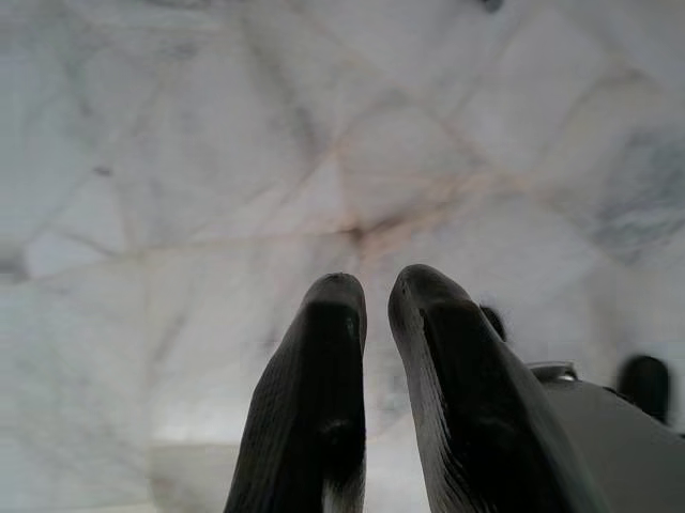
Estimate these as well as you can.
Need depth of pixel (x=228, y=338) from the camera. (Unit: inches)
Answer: 27.9 inches
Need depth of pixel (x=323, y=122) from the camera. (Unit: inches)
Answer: 29.6 inches
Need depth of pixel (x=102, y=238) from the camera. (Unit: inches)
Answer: 31.5 inches
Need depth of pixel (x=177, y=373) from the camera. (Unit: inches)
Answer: 28.4 inches
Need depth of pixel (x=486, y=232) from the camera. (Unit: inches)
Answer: 26.4 inches
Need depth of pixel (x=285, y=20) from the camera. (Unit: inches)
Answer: 32.0 inches
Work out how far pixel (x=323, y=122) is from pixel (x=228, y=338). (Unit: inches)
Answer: 15.7 inches
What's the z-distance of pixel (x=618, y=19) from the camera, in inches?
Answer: 31.1 inches
